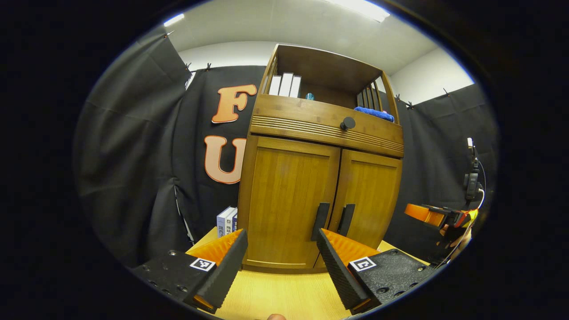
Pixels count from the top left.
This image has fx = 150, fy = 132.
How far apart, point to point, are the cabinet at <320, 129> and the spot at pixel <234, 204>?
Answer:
Approximately 73.3 centimetres.
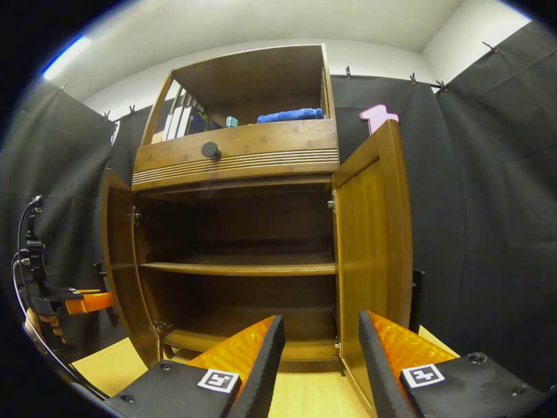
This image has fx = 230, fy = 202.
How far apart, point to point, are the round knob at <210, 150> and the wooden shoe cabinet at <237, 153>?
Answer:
Approximately 6.8 centimetres.
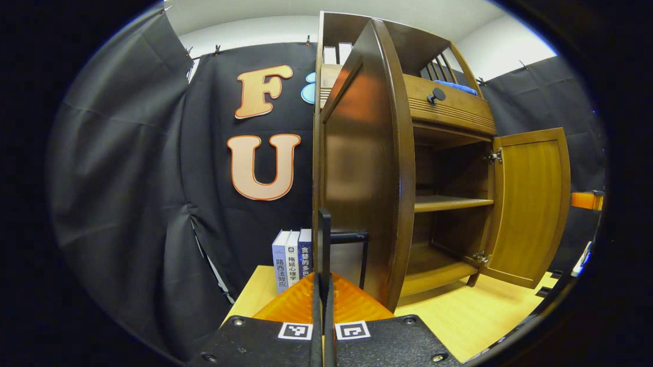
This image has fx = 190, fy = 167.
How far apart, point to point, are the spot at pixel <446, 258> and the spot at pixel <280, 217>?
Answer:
Approximately 74.2 centimetres.
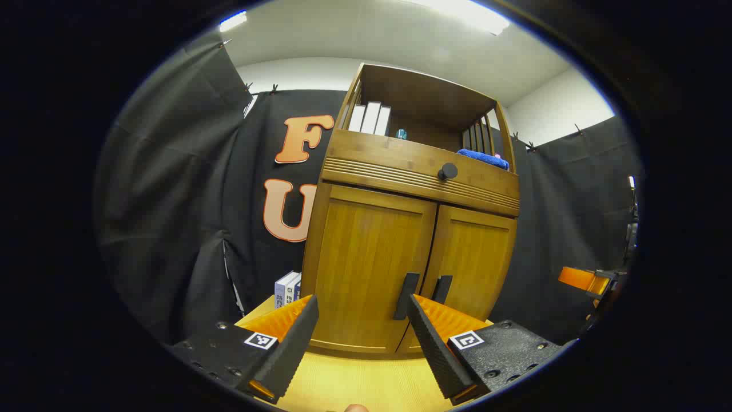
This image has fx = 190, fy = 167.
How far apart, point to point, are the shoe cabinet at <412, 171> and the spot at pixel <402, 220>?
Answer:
Approximately 12.8 centimetres.
